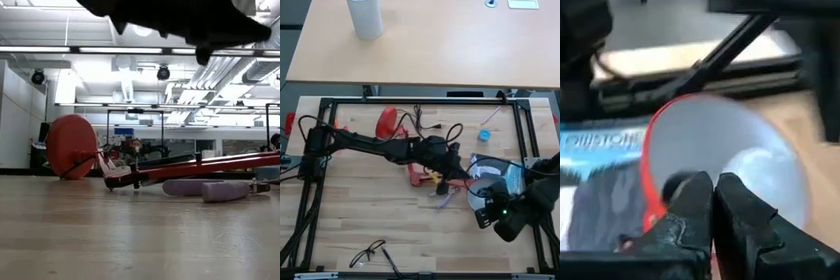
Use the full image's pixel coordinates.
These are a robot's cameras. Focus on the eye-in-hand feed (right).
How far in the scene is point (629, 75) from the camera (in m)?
0.46

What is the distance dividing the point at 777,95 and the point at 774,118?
5.3 centimetres

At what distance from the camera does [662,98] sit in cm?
42.2

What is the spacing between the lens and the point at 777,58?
521 millimetres

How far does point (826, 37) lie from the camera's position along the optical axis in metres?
0.18

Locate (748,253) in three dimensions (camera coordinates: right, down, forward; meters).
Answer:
(0.010, 0.023, 0.065)

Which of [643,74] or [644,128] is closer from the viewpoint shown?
[644,128]

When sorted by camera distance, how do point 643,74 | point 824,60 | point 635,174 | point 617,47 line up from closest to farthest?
point 824,60 → point 635,174 → point 643,74 → point 617,47

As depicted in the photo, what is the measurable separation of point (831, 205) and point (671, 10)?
2382 mm

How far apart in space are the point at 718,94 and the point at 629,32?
1.90 m

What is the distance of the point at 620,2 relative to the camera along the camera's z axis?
8.229 feet

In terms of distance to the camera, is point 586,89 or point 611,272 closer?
point 611,272

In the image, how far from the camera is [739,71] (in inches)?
19.14

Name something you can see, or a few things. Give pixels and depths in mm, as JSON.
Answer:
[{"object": "blue-covered book", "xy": [573, 189], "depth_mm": 330}]

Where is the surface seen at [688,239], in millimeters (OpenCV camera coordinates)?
(-2, 19, 63)

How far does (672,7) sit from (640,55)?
2.15m

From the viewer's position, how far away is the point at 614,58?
517mm

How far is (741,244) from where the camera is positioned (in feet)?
0.23
